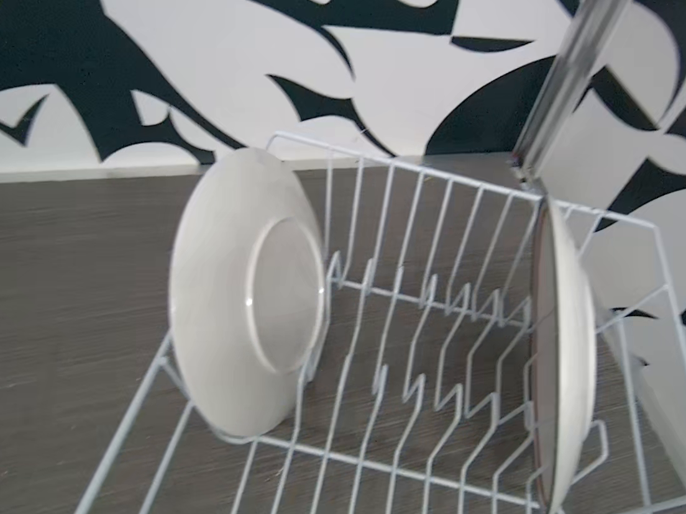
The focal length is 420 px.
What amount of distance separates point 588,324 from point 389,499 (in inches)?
7.39

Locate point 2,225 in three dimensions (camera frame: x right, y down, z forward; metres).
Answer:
(-0.311, -0.025, 0.429)

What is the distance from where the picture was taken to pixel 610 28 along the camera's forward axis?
1.484ft

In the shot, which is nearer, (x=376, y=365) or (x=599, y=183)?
(x=376, y=365)

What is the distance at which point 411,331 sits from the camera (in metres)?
0.379

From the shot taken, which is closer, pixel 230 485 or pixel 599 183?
pixel 230 485

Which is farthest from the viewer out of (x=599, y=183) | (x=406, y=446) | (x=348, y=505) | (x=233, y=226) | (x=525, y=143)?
(x=525, y=143)

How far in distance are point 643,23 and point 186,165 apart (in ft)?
1.672

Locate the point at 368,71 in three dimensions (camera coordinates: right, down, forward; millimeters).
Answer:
(31, -188, 484)

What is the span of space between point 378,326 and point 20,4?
0.388m

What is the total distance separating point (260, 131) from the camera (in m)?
0.515

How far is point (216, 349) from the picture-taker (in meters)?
0.229

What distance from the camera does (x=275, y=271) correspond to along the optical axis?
0.882ft

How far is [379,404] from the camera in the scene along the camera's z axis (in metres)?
0.331

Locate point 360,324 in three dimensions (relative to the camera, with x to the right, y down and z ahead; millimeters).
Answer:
(17, 60, 381)

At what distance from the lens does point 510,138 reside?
1.901 feet

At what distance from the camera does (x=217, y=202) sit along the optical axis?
0.773 feet

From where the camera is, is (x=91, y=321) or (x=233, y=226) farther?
(x=91, y=321)

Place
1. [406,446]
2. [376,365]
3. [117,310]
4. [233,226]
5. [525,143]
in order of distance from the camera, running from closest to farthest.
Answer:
[233,226]
[406,446]
[376,365]
[117,310]
[525,143]

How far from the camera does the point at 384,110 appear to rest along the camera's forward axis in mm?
519

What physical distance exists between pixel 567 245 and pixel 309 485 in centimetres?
23.4

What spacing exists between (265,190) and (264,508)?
0.206 m

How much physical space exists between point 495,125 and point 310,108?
0.245m
